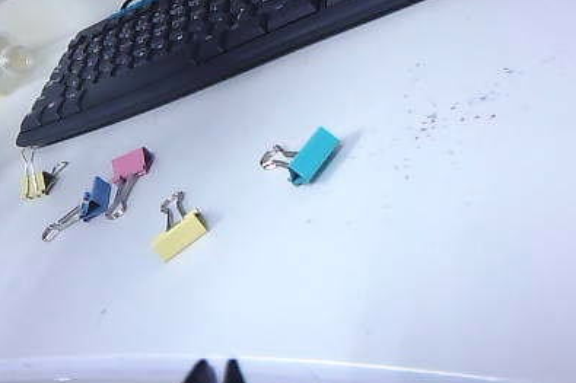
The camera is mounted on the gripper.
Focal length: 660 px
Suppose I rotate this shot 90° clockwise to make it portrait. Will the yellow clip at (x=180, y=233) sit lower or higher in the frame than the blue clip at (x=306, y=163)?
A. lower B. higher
B. higher

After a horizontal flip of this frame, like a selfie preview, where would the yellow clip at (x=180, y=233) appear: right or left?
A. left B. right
B. right

